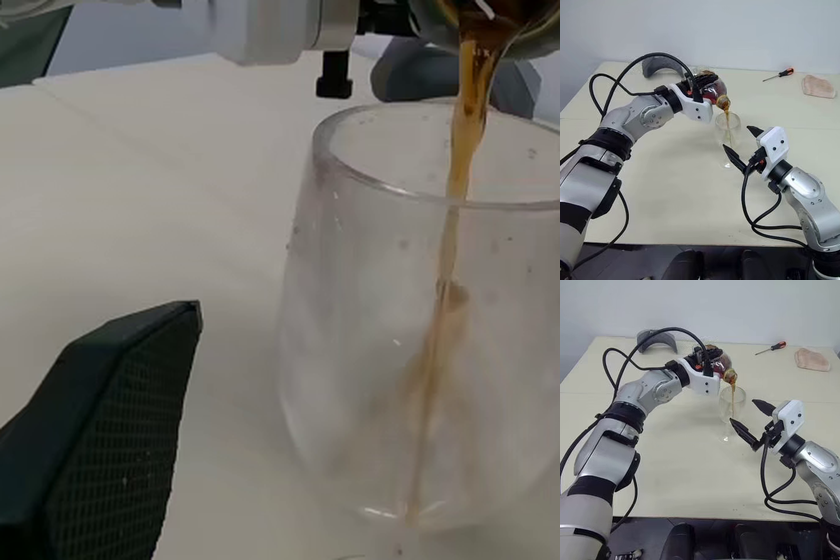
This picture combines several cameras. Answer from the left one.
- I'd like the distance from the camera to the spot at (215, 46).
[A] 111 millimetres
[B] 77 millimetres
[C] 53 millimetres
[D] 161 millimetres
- D
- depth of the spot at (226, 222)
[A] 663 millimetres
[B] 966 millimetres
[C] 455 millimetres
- C
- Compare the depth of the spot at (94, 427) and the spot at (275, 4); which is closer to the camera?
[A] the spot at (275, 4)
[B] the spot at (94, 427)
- B
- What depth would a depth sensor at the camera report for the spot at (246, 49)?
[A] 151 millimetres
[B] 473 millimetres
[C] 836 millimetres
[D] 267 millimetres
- A
